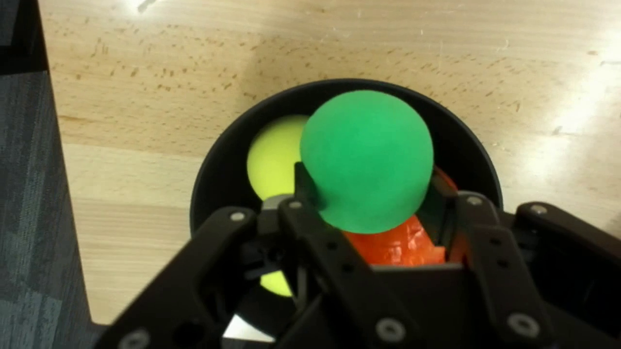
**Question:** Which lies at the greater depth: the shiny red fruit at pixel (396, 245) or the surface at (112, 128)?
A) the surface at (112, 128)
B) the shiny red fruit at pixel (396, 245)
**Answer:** A

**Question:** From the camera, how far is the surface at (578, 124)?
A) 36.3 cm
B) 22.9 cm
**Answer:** B

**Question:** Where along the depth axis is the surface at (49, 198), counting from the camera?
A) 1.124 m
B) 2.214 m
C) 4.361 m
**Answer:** A

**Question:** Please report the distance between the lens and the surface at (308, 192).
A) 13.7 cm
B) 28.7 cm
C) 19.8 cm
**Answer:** A

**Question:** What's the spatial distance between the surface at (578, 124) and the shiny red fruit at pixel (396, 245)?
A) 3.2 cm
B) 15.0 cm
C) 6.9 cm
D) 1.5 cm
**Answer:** B

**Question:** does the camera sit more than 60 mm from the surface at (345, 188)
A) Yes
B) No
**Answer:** A

